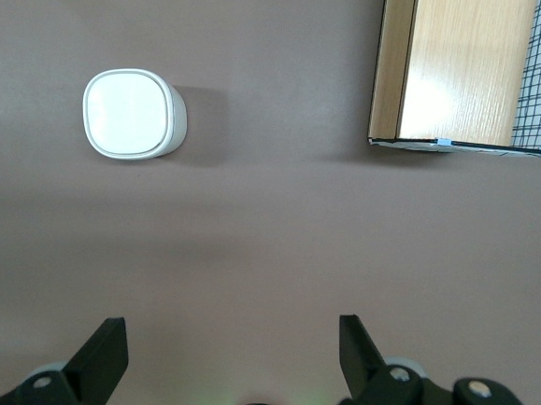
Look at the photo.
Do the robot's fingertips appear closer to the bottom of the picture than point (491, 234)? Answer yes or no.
yes

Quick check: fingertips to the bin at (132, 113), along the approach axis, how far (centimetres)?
38

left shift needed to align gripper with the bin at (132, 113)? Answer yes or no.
yes

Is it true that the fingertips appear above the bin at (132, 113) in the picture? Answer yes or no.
no

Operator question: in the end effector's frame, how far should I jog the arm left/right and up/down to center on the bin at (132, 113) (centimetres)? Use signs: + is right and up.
-18, 12

